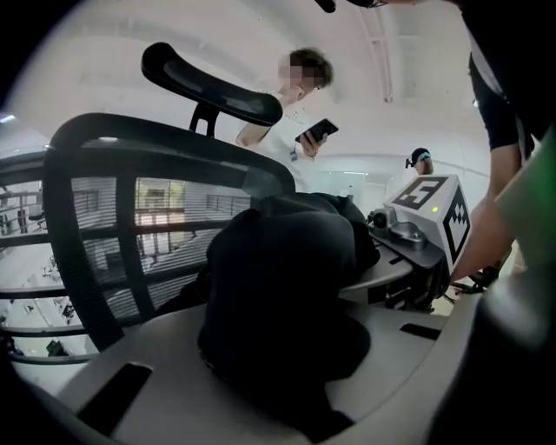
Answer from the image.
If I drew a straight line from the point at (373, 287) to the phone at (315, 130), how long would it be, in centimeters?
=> 51.1 cm
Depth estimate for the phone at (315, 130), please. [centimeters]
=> 41.3 cm
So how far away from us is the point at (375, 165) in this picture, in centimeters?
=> 259.9 cm
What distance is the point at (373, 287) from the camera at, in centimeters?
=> 8.3 cm
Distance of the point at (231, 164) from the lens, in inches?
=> 11.4 in
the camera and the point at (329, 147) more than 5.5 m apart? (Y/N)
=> N
